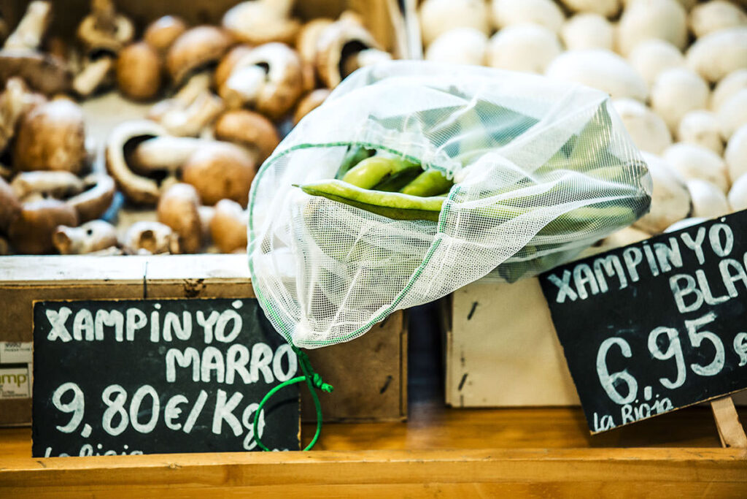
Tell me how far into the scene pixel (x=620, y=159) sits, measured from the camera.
The camera is 47.5 centimetres from pixel (x=620, y=159).

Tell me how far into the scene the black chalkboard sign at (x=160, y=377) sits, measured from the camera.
The camera is 47.8 centimetres from the black chalkboard sign at (x=160, y=377).

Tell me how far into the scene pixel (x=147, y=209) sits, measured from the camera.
The camera is 65.0 centimetres from pixel (x=147, y=209).

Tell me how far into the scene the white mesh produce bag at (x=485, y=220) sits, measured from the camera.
The camera is 43.2 centimetres from the white mesh produce bag at (x=485, y=220).

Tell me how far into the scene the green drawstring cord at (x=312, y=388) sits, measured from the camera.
The camera is 48.6 centimetres from the green drawstring cord at (x=312, y=388).

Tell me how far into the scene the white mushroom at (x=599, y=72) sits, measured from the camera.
The camera is 63.9 centimetres from the white mushroom at (x=599, y=72).

